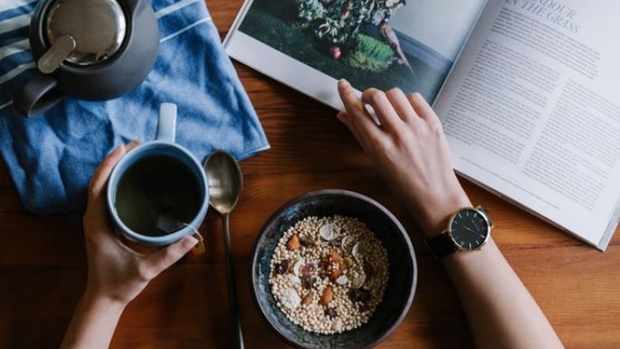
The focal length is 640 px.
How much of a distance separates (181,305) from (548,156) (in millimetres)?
477

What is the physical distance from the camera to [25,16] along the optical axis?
729 mm

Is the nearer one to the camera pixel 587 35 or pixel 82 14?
pixel 82 14

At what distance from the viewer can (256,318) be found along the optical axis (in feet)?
2.46

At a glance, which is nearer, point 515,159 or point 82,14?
point 82,14

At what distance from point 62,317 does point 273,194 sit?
0.28 metres

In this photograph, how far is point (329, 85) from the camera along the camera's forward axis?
2.59 feet

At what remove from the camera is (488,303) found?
2.40 feet

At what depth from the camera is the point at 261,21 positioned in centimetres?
79

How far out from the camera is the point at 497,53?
2.57ft

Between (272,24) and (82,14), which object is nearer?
(82,14)

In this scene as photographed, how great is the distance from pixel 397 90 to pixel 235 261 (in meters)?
0.28

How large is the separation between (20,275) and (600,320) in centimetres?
70

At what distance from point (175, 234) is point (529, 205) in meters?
0.43

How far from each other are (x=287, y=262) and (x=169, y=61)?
277mm

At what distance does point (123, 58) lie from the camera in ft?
2.15

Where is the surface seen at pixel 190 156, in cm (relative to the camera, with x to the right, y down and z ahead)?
(-12, -2, 66)

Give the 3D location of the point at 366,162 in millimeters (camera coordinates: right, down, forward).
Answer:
(70, -15, 795)

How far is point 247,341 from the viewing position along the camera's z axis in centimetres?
74

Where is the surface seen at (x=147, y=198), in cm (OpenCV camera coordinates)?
(-17, 3, 69)

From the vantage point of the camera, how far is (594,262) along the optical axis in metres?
0.79
